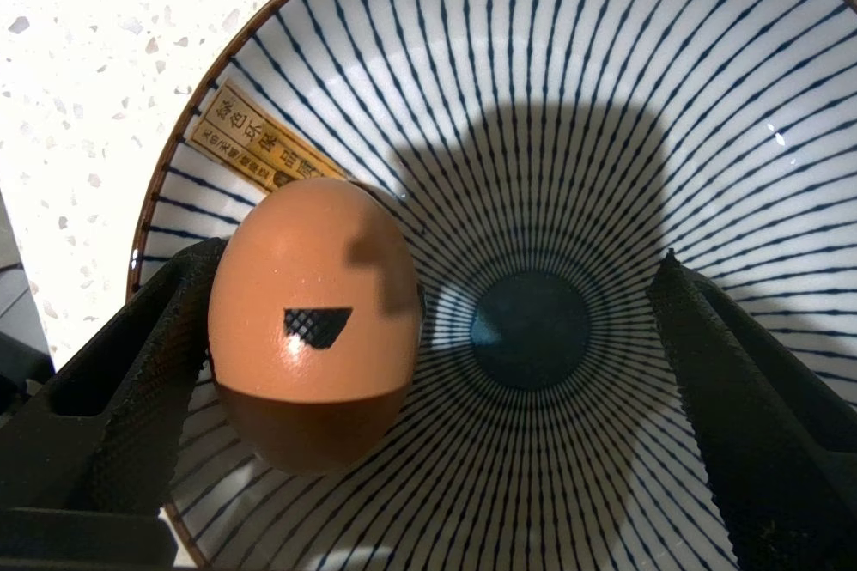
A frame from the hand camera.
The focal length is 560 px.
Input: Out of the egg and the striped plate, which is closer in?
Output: egg
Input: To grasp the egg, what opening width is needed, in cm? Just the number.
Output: 3.8
